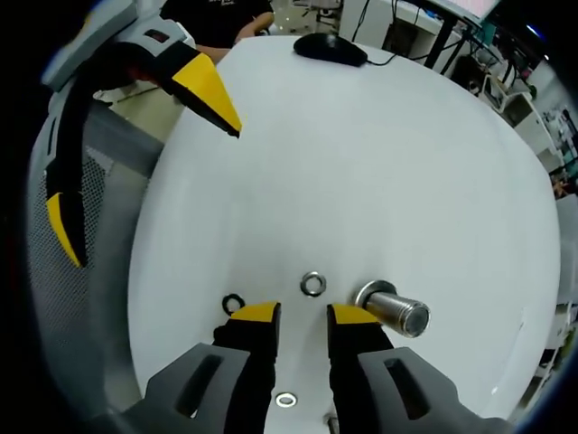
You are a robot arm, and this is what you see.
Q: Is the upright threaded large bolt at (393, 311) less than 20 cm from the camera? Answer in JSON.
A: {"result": true}
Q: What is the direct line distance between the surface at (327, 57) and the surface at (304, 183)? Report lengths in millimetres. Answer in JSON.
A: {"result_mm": 207}
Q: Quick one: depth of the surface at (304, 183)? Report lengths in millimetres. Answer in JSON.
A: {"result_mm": 154}
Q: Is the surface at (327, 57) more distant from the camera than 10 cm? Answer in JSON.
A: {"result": true}
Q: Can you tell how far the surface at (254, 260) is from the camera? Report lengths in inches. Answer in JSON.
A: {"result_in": 5.5}
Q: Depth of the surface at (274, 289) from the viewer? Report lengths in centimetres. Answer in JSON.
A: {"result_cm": 13.5}
